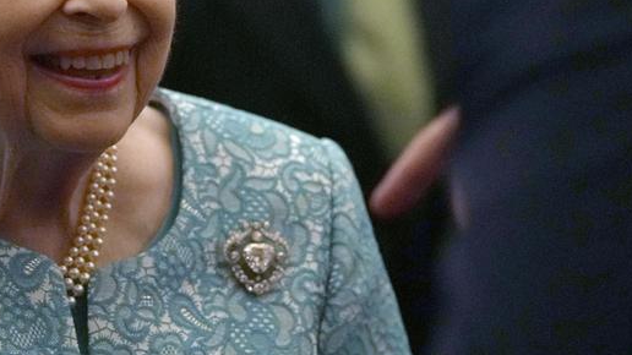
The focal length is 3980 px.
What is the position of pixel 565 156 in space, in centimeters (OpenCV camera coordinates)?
(18, -2, 290)

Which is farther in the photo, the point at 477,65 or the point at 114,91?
the point at 114,91

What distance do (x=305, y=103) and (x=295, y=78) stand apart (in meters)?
0.05

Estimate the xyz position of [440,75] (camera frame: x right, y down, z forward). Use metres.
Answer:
(0.22, -0.18, 6.96)

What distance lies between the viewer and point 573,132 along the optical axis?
2890 mm

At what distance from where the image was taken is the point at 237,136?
549cm

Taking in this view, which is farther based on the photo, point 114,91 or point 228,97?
point 228,97

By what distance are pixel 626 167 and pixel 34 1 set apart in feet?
7.04

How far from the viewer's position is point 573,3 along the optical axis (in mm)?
2883

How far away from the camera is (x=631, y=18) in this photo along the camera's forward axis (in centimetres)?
288

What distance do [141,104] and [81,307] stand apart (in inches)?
11.1

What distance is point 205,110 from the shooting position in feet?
18.3

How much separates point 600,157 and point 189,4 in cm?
364

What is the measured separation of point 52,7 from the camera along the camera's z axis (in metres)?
4.94

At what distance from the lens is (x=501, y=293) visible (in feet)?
9.74

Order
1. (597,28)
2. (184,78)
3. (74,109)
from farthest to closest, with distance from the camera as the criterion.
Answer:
(184,78) > (74,109) > (597,28)

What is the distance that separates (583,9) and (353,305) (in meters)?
2.45

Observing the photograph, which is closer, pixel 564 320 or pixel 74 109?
pixel 564 320

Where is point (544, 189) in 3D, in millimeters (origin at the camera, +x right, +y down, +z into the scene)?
(167, 8, 2917)

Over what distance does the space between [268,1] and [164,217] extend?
49.7 inches

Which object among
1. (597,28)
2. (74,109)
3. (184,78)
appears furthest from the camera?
(184,78)

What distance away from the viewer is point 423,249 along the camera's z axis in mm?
6888

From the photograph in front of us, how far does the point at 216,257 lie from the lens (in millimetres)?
5266
